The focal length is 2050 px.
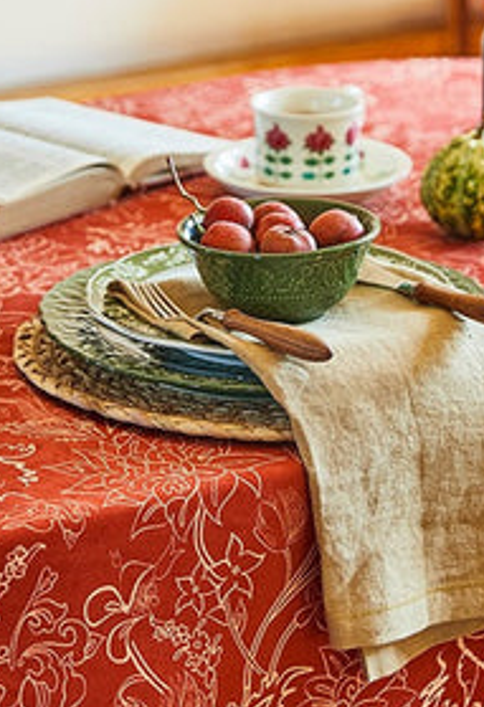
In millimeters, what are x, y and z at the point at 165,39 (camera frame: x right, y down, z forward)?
(-116, -480, 3141)

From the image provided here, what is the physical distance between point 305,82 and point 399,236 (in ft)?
1.56

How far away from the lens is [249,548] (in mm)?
1084

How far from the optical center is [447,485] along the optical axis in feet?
3.72

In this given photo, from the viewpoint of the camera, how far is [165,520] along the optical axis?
106 cm

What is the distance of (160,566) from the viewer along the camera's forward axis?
1.06 meters

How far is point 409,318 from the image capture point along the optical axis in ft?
3.96

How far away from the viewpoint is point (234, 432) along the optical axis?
1.12 metres

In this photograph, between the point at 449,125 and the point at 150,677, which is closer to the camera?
the point at 150,677

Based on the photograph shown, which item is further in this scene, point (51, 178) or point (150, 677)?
point (51, 178)

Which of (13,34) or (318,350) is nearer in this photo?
(318,350)

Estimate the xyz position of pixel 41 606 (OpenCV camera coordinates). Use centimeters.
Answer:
(-10, 13, 103)

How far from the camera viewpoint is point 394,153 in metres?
1.61

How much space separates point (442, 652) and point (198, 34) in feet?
6.98

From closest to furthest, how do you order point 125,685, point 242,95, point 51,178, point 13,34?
1. point 125,685
2. point 51,178
3. point 242,95
4. point 13,34

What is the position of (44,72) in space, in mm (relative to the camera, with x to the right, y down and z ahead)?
(-291, -414, 3038)

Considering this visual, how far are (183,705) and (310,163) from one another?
1.84 ft

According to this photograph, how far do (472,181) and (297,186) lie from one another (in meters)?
0.16

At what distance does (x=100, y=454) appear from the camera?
3.65 ft

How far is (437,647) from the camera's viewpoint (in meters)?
1.16

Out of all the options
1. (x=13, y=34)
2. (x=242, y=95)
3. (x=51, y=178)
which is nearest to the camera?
(x=51, y=178)

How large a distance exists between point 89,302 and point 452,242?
32 cm

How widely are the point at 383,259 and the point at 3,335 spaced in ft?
0.82
